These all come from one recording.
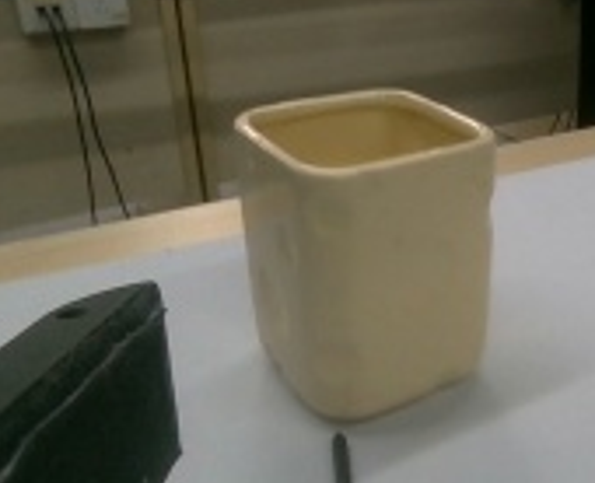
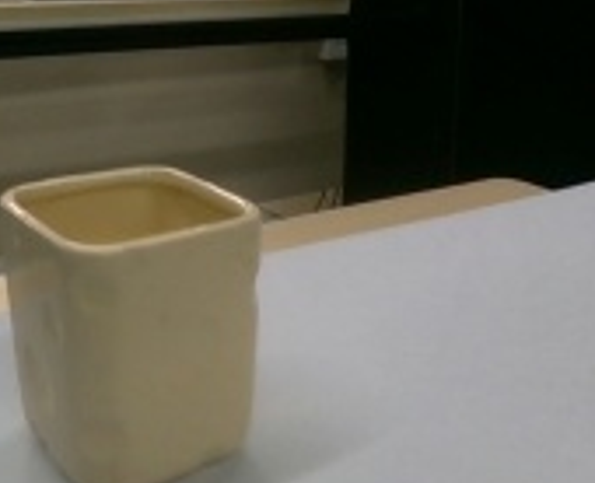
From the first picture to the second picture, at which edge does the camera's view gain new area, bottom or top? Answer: Top
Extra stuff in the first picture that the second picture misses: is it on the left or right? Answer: Left
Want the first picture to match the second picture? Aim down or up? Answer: Up
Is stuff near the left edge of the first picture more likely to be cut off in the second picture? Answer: Yes
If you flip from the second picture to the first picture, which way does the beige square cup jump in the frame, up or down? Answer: Up
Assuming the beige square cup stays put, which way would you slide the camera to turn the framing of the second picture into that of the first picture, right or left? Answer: Left
